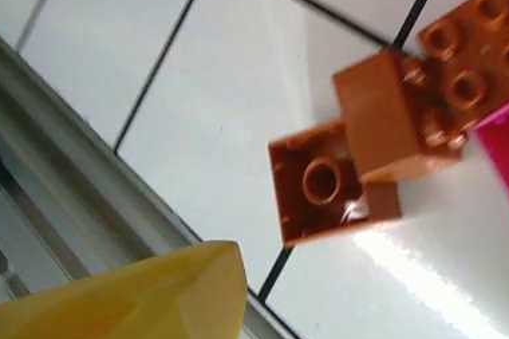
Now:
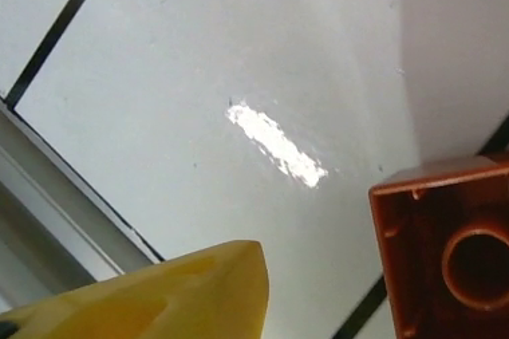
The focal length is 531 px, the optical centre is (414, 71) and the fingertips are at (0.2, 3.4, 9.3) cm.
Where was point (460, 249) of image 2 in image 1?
[311, 173]
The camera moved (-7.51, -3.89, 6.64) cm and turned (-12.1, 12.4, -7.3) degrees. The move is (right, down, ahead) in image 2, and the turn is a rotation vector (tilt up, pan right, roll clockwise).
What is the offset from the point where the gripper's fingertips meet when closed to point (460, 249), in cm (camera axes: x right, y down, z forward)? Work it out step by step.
In image 1: (311, 173)
Lens distortion: small
Corrected for the turn = (311, 173) rotated by (12.1, -12.4, 7.3) degrees = (181, 40)
Disparity in x = 181 - 460 = -279 px
Pixels from centre = 181 - 414 = -233 px
Depth = (focal length * move right - pixels from centre * move ahead) / disparity = (531 * (-7.51) - (-233) * 6.64) / (-279) = (-3987.81 - (-1547.12)) / (-279) = -2440.69 / (-279) = 8.7 cm
Right of the camera = (x - centre x) * depth / focal length = (460 - 414) * 8.7 / 531 = 0.8 cm
Down from the camera = (y - centre y) * depth / focal length = (249 - 71) * 8.7 / 531 = 2.9 cm
From the fingertips = (right, down, depth) - fingertips = (0.8, 2.9, 8.7) - (0.2, 3.4, 9.3) = (0.6, -0.5, -0.6) cm
Between the fingers? yes
